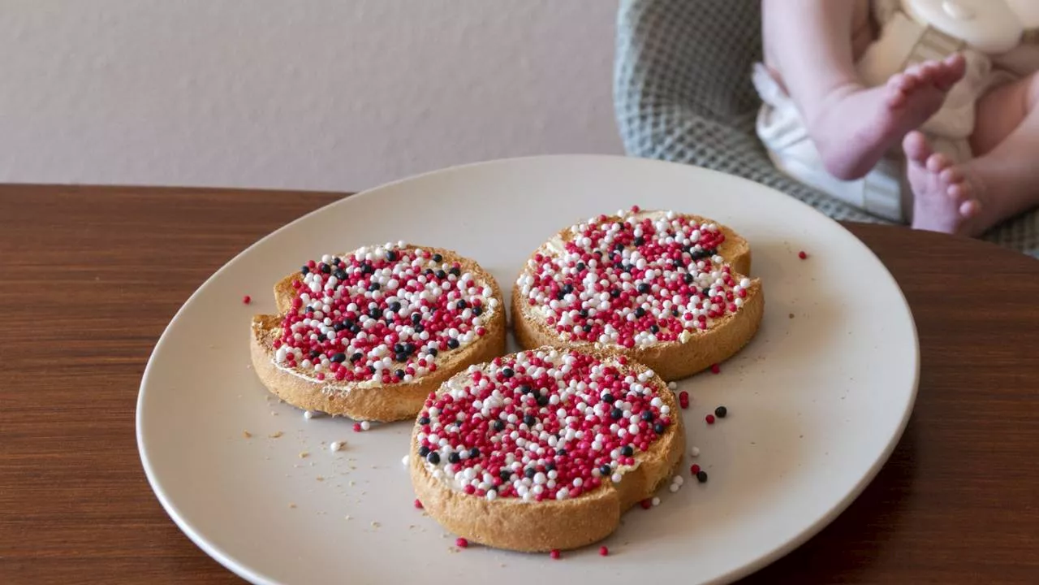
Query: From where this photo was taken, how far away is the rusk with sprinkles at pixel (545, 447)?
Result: 21.6 inches from the camera.
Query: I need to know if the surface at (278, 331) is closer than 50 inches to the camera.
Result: Yes.
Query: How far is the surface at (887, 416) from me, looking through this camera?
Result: About 22.1 inches from the camera.
